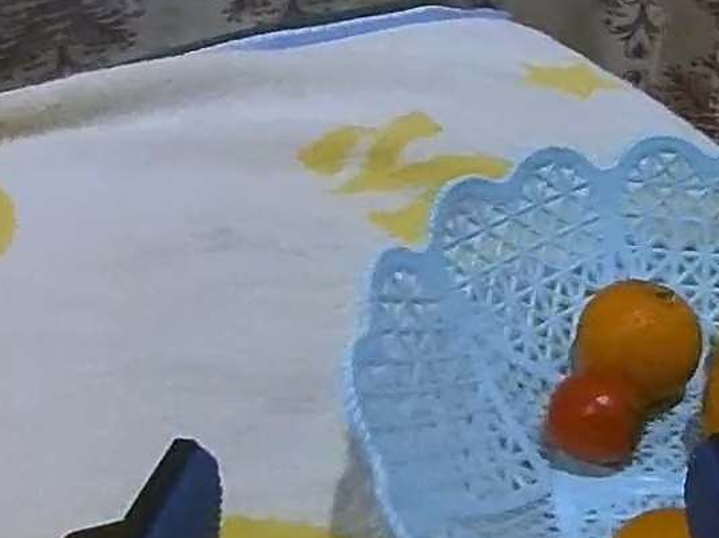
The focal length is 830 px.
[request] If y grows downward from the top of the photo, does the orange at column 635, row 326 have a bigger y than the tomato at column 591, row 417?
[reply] no
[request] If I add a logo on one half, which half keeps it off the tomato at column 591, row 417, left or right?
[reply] left
